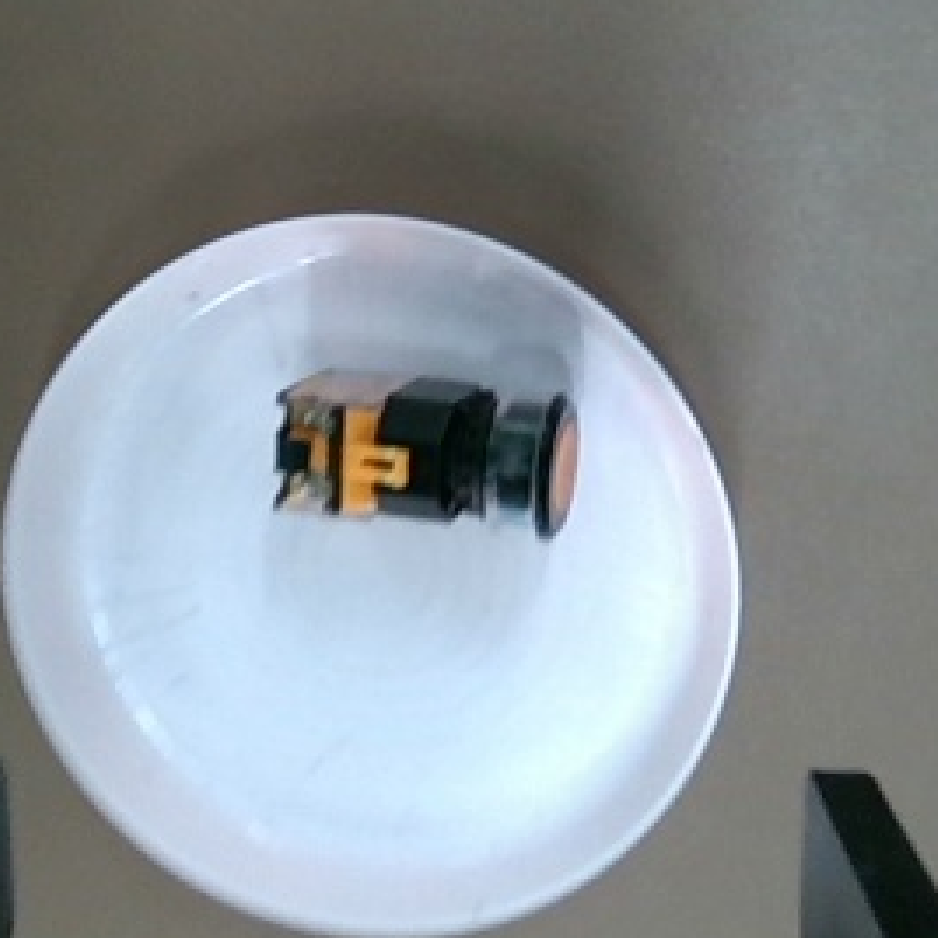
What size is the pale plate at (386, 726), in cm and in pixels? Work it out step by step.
Actual size ≈ 18.6 cm
Opposite edges: (5, 575), (736, 575)
Apparent size = 736 - 5 = 731 px
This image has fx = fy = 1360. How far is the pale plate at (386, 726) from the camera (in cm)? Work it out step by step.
Depth = focal length · actual size / apparent size = 1360 · 18.6 / 731 = 34.6 cm
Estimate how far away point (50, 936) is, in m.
0.38
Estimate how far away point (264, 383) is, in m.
0.34
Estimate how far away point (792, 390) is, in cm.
33.6
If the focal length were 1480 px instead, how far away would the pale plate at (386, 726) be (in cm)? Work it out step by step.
Depth = focal length · actual size / apparent size = 1480 · 18.6 / 731 = 37.7 cm
